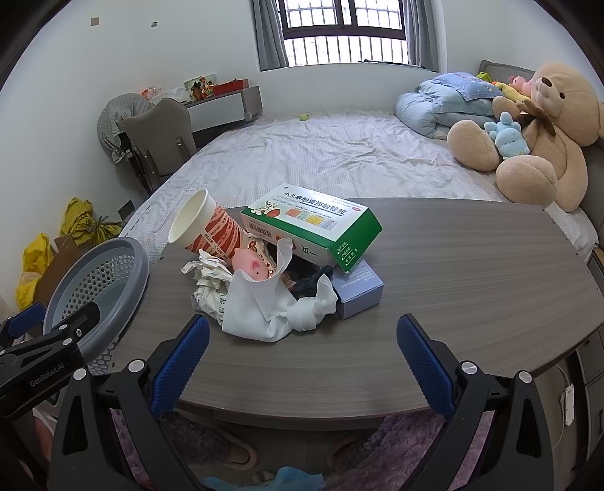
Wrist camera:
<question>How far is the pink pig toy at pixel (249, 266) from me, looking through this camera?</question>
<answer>Maybe 8.8 in.</answer>
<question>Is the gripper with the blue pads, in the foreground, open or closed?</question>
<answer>Wide open</answer>
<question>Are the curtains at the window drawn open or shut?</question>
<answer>Drawn open</answer>
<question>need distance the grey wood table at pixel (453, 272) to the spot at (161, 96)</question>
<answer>I get 63.3 in.</answer>
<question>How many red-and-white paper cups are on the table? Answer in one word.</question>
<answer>One</answer>
